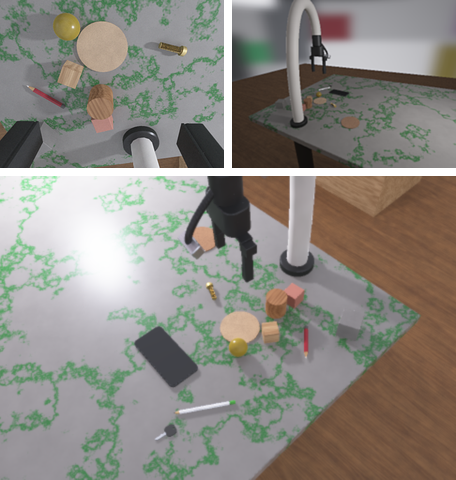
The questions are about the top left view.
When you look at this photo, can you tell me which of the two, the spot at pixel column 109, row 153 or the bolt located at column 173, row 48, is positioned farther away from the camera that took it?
The spot at pixel column 109, row 153.
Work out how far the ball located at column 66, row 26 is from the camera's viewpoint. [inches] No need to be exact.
10 inches, roughly.
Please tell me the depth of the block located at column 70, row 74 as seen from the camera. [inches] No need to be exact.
The block located at column 70, row 74 sits about 11 inches away.
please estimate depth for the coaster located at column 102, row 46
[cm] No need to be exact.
Estimated at 29 centimetres.
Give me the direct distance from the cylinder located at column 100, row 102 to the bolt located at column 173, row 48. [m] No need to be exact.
That's roughly 0.16 metres.
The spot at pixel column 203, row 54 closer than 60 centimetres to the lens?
yes
